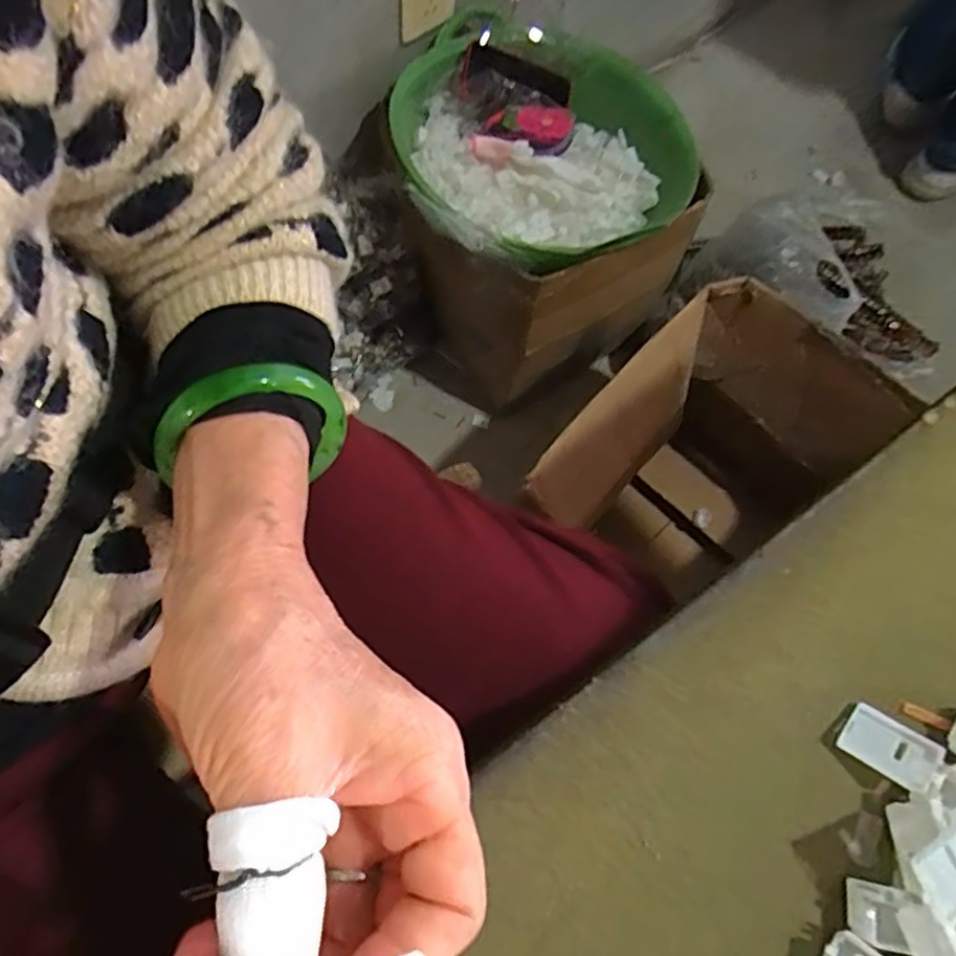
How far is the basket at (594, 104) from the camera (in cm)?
88.2
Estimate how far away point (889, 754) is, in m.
0.238
